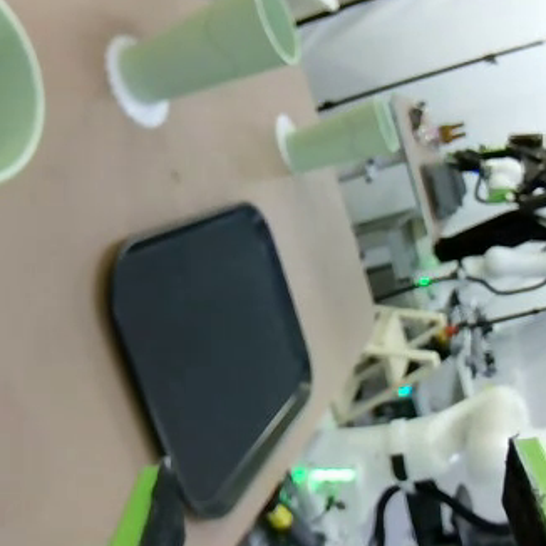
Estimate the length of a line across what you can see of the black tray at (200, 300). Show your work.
Real size ≈ 26.1 cm
Edges: (175, 228), (254, 473)
Size in the image = √((254 - 175)² + (473 - 228)²) = 257 px
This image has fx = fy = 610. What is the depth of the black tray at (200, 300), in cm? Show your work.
Distance = focal length × real size / size in the image = 610 × 26.1 / 257 = 61.9 cm
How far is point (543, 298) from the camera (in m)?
2.684
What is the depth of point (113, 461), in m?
0.429
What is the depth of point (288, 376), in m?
0.749
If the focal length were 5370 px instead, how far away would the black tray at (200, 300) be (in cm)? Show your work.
Distance = focal length × real size / size in the image = 5370 × 26.1 / 257 = 545.4 cm
